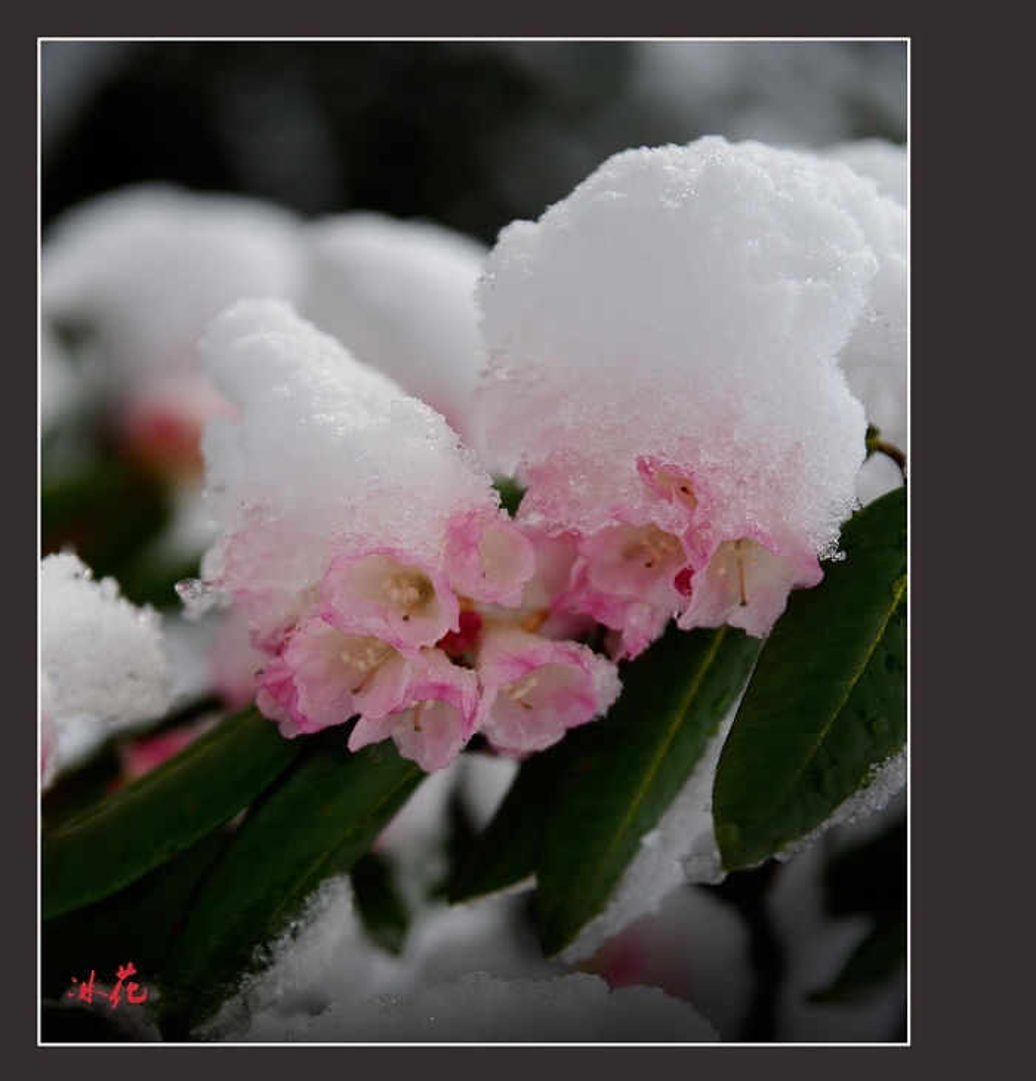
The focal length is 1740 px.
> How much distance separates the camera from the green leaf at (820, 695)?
50.7 cm
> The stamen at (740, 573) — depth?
49.7 cm
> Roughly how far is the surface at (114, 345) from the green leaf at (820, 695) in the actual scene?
35.8 cm
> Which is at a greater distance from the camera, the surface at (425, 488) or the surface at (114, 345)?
the surface at (114, 345)
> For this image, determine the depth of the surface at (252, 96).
67.1 cm
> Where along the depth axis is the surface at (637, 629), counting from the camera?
50.4 cm
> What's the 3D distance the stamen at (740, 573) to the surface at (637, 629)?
3.4 cm
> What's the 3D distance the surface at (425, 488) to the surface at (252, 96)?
24.9 cm
